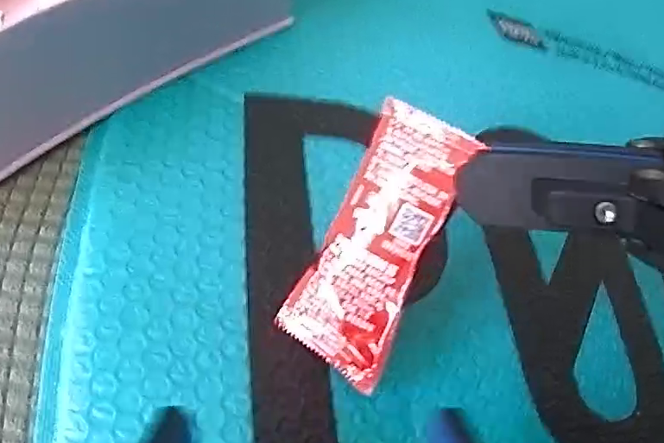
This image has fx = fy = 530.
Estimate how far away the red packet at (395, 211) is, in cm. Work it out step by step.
Real span: about 7.1 cm
Edges: (323, 357), (441, 121)
Apparent span = sqrt((441 - 323)^2 + (357 - 121)^2) = 264 px
Depth = focal length * real span / apparent span = 530 * 7.1 / 264 = 14.3 cm
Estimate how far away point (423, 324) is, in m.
0.176
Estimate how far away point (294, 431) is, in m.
0.146
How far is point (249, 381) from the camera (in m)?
0.153
